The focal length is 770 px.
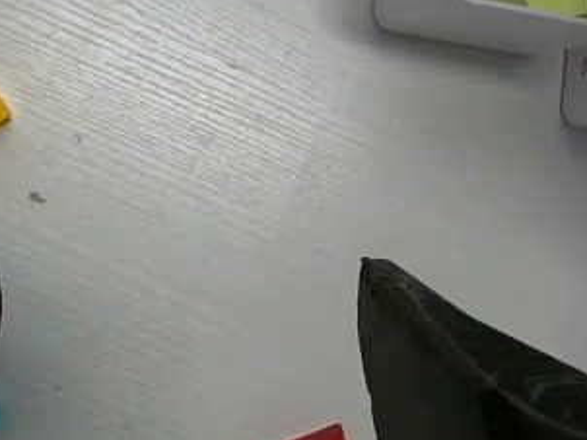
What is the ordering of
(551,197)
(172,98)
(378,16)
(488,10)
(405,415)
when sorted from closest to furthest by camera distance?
(405,415)
(488,10)
(172,98)
(378,16)
(551,197)

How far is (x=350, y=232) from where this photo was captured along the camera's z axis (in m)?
0.357

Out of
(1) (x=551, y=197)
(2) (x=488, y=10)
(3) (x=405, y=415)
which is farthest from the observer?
(1) (x=551, y=197)

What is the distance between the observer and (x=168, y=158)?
0.324 metres

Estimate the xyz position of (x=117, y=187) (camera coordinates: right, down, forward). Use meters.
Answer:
(-0.075, -0.014, 0.317)

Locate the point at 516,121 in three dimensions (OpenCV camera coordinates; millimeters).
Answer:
(107, -48, 384)

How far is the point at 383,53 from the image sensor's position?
0.357 metres

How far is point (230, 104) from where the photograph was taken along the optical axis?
1.090ft

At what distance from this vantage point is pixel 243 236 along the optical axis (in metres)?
0.338

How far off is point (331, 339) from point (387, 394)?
0.230 metres

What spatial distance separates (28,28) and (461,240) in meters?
0.221

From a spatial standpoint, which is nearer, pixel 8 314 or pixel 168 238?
pixel 8 314

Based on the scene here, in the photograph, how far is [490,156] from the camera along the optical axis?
1.248 feet

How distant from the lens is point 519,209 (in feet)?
1.273

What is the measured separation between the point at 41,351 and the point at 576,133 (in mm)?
278

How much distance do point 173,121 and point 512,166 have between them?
169 mm

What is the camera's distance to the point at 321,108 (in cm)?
34.8

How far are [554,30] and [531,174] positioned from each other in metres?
0.087

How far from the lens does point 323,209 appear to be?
13.82 inches

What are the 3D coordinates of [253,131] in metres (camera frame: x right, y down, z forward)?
(-0.018, -0.039, 0.337)

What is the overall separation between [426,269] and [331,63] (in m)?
0.107

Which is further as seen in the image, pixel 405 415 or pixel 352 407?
pixel 352 407

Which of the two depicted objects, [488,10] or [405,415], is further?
[488,10]
